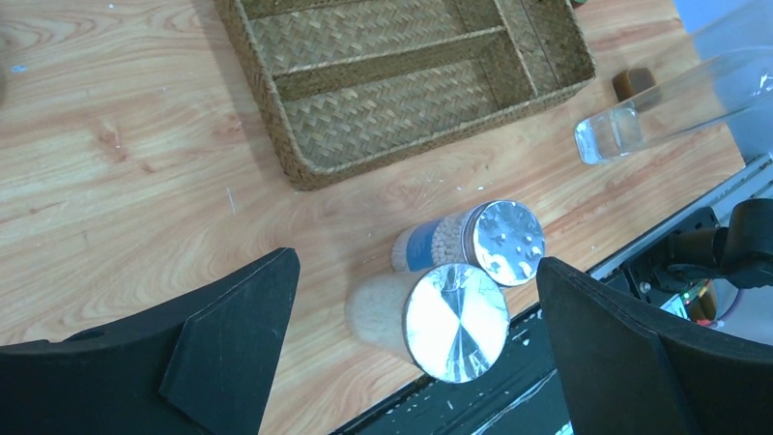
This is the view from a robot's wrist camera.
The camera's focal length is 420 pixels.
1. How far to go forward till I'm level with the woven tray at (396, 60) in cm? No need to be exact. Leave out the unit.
27
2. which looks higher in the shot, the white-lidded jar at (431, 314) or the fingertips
the fingertips
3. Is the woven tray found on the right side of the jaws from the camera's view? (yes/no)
no
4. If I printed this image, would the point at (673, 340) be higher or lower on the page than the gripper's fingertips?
lower
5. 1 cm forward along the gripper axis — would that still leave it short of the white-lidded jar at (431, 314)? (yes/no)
yes
